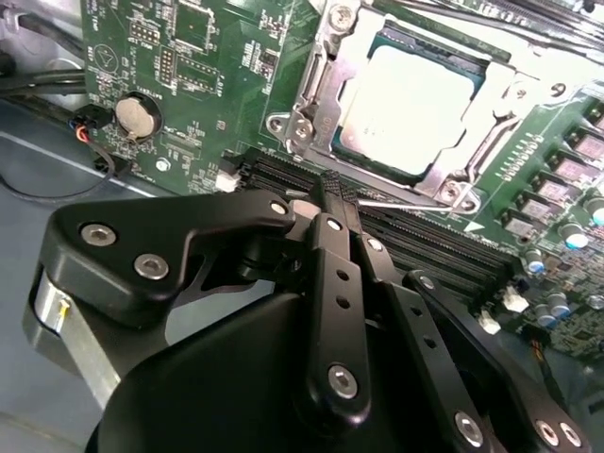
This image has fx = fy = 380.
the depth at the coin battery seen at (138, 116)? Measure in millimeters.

roughly 177 mm

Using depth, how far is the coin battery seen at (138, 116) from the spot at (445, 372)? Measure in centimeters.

roughly 16.8 cm

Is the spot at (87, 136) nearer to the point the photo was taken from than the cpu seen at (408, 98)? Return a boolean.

false

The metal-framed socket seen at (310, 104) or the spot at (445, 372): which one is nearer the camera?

the spot at (445, 372)

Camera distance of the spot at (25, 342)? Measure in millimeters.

roughly 134 mm

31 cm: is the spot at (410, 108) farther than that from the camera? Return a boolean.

false

